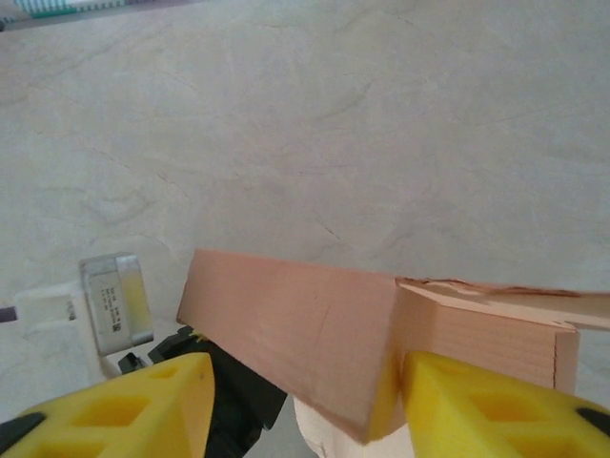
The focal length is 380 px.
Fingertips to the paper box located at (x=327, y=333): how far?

It's 1.3 cm.

